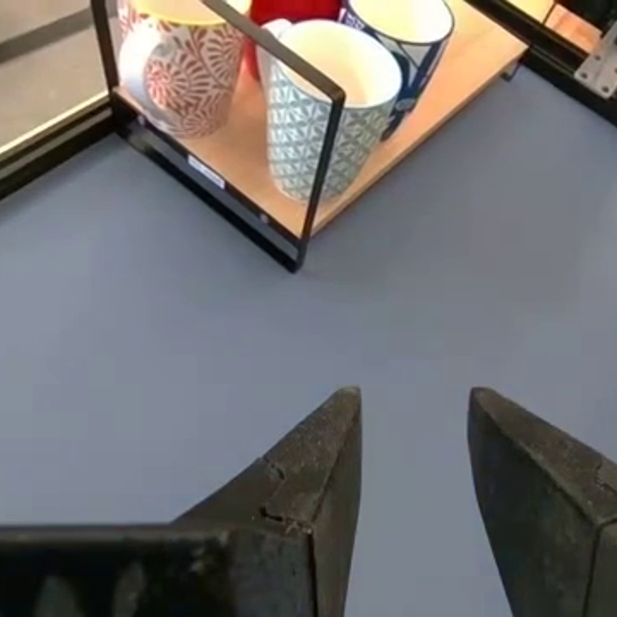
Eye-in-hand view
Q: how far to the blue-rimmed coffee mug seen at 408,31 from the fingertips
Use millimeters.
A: My estimate: 364 mm.
